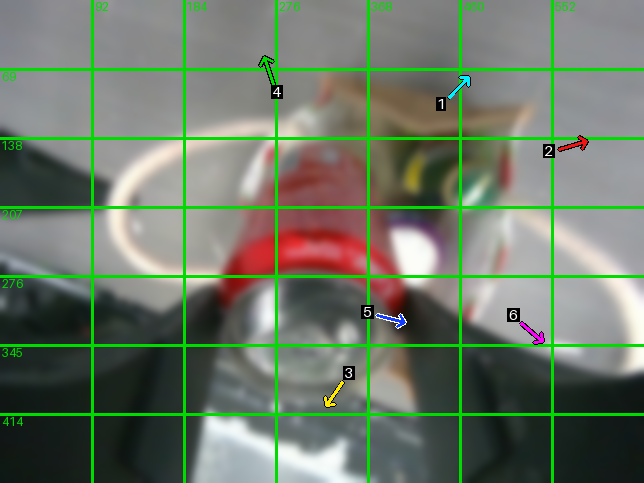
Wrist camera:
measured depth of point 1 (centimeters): 36
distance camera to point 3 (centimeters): 49
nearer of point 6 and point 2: point 2
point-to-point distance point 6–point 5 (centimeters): 35
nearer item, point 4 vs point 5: point 5
